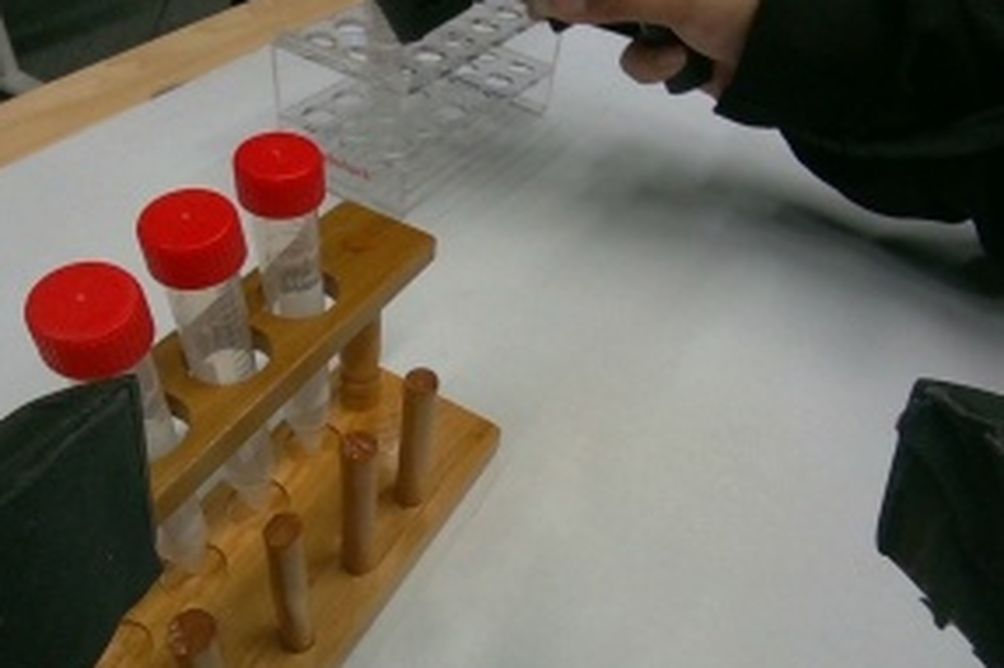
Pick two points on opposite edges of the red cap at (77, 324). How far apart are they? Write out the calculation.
Physical span ≈ 1.9 cm
Edges: (36, 339), (145, 302)
Apparent span = √((145 − 36)² + (339 − 302)²) = 115 px
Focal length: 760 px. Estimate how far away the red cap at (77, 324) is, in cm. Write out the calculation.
Depth = focal length × physical span ÷ apparent span = 760 × 1.9 ÷ 115 = 12.6 cm
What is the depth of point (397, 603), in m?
0.24
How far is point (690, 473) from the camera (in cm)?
28.8
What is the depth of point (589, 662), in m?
0.23
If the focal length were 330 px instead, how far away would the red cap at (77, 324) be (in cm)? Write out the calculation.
Depth = focal length × physical span ÷ apparent span = 330 × 1.9 ÷ 115 = 5.5 cm
